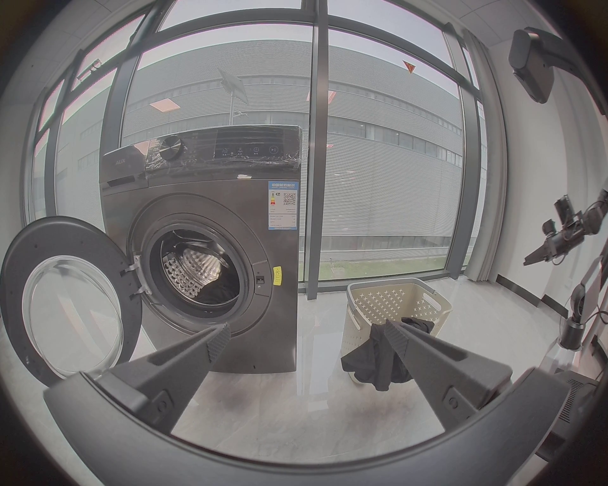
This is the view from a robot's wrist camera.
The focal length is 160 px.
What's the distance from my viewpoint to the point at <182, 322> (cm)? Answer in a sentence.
In camera coordinates, the point at <182, 322> has a depth of 42.8 cm.
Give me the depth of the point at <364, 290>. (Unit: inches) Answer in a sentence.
From the lens, the point at <364, 290> is about 25.0 in away.
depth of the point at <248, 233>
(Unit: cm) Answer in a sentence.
In this image, the depth of the point at <248, 233> is roughly 37.5 cm.
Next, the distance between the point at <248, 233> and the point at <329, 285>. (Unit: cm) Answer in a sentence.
Taking depth into account, the point at <248, 233> and the point at <329, 285> are 89.9 cm apart.
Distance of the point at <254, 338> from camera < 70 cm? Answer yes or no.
yes
